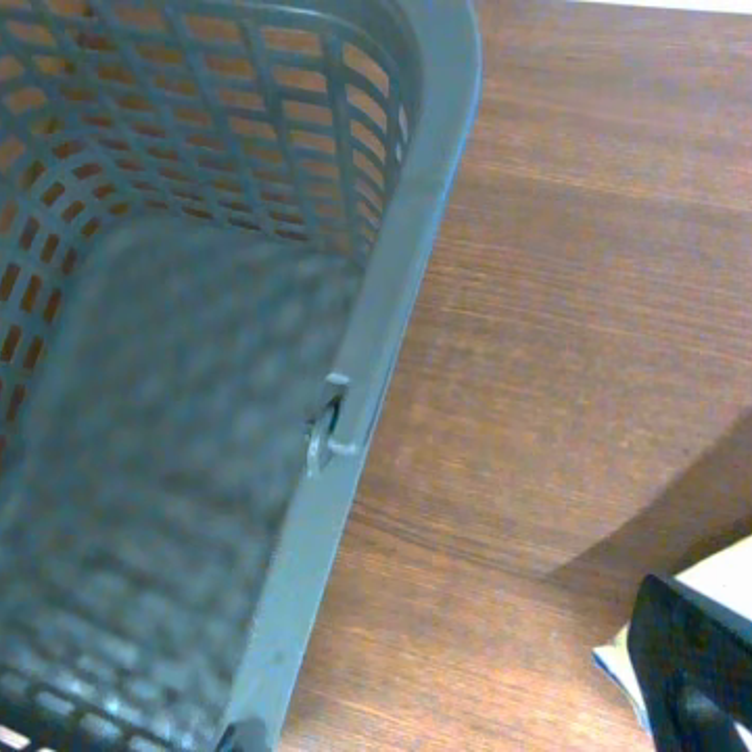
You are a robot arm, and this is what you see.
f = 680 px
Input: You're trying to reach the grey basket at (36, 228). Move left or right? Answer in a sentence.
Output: Measured against the claw, the grey basket at (36, 228) lies left.
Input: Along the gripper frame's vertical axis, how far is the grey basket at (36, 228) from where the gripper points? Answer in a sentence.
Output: In the end effector's frame, the vertical correction needed to align with the grey basket at (36, 228) is 3.9 centimeters down.
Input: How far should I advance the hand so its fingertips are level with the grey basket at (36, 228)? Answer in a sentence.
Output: The remaining forward travel before the fingers are even with the grey basket at (36, 228) is 38.4 centimeters.
